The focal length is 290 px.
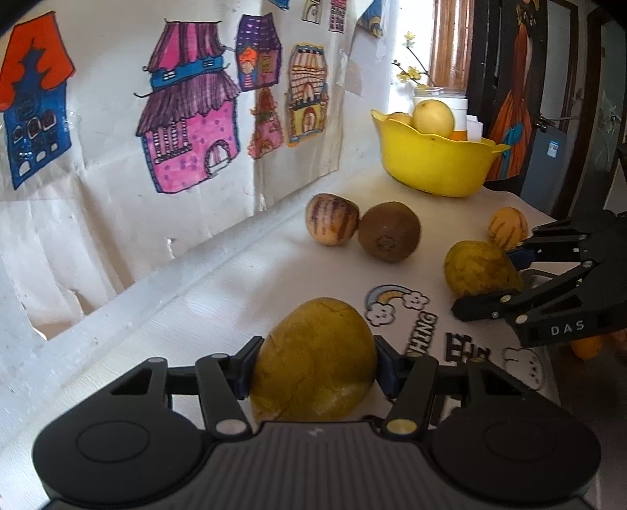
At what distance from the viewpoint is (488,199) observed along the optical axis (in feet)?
1.37

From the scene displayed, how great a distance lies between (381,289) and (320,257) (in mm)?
61

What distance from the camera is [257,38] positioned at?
16.0cm

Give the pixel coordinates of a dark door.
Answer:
(548, 97)

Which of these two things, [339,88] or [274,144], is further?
[339,88]

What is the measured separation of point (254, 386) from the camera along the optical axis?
10.8cm

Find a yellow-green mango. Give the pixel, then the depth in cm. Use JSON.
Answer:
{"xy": [313, 360], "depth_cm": 10.7}

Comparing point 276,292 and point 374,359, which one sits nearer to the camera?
point 374,359

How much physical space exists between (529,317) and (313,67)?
0.918 feet

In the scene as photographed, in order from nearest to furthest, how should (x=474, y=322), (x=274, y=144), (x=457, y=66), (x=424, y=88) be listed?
(x=474, y=322)
(x=274, y=144)
(x=424, y=88)
(x=457, y=66)

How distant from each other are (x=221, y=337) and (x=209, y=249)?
0.07 m

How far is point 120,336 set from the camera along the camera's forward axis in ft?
0.51

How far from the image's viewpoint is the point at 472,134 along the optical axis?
0.38 m

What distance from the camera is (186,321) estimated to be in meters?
0.18

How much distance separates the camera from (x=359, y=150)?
420 mm

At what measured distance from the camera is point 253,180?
21.8 cm

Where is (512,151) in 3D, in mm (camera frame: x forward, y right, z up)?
(864, 760, 464)

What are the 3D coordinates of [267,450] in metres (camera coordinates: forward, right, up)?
(0.051, -0.010, -0.037)

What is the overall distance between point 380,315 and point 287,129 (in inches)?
7.00
